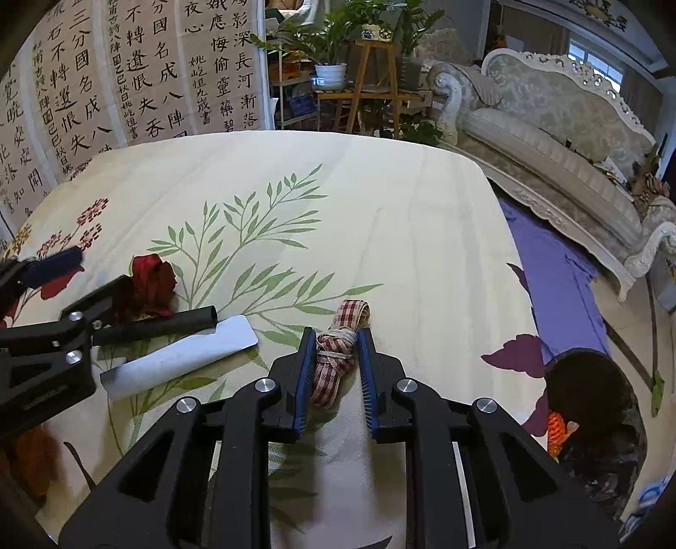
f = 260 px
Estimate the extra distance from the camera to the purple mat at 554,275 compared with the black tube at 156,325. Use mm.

About 835 millimetres.

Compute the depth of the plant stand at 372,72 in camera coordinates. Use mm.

About 990 millimetres.

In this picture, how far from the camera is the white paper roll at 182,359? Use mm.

About 107 millimetres.

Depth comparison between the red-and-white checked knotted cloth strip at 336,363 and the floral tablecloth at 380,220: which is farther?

The floral tablecloth.

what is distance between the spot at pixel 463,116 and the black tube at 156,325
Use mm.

About 1666 millimetres.

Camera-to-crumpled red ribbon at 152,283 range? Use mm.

About 116 millimetres.

